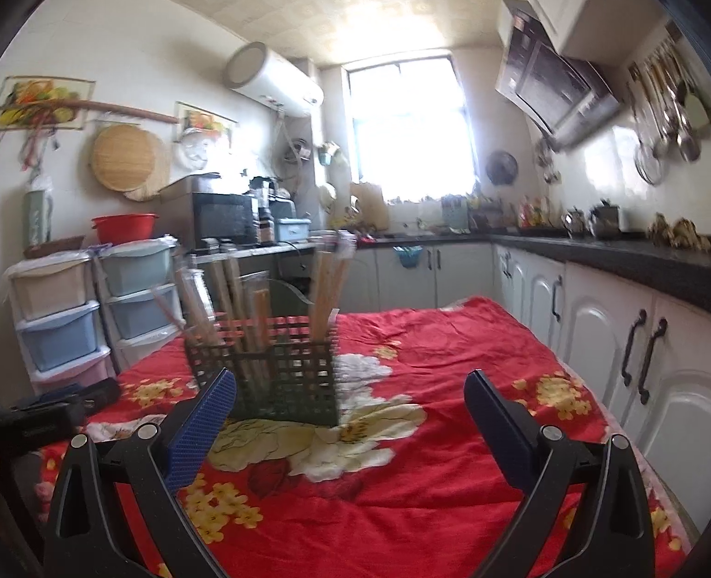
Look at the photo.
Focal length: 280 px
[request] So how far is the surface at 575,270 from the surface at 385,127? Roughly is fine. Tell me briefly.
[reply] Just about 246 centimeters.
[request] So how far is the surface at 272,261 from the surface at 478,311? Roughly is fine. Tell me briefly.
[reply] Just about 188 centimeters.
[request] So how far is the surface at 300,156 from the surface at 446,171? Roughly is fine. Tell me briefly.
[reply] Just about 130 centimeters.
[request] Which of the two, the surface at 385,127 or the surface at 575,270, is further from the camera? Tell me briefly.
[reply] the surface at 385,127
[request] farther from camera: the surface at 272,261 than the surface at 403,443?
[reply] yes
